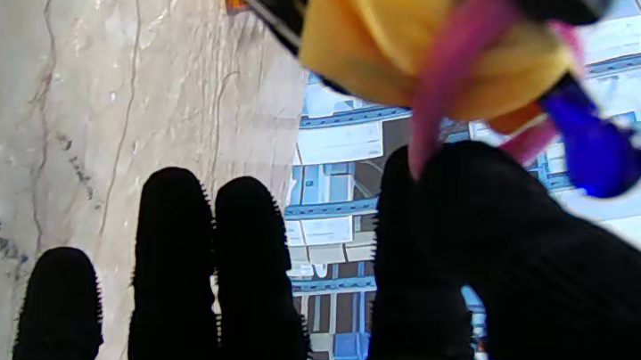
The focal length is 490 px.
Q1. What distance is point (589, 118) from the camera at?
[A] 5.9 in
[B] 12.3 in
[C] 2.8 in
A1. C

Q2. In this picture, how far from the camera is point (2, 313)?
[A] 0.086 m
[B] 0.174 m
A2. B

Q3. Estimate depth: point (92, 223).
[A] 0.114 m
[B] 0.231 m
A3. B

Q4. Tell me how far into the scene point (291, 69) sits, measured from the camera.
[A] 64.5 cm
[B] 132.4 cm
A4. A

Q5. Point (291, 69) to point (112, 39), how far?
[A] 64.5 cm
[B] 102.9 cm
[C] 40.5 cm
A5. C

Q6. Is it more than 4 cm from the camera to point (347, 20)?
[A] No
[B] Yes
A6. B

